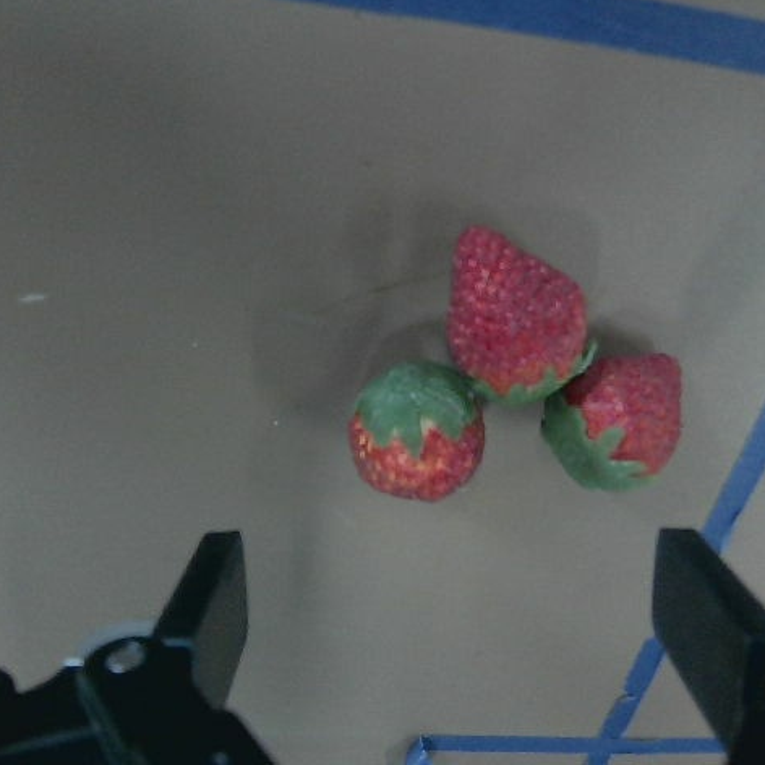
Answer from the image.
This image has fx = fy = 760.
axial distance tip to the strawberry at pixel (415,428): 0.01 m
